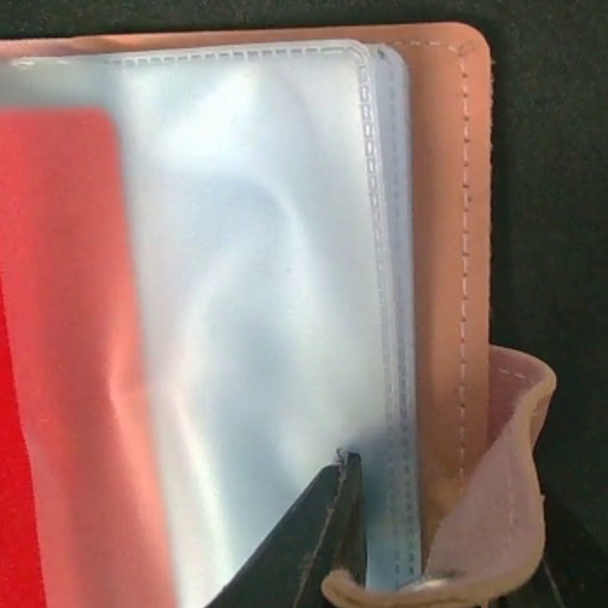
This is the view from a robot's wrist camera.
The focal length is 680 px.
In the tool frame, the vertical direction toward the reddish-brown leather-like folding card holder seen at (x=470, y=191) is up.
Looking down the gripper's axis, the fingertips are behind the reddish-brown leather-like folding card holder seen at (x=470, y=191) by 0.014 meters.
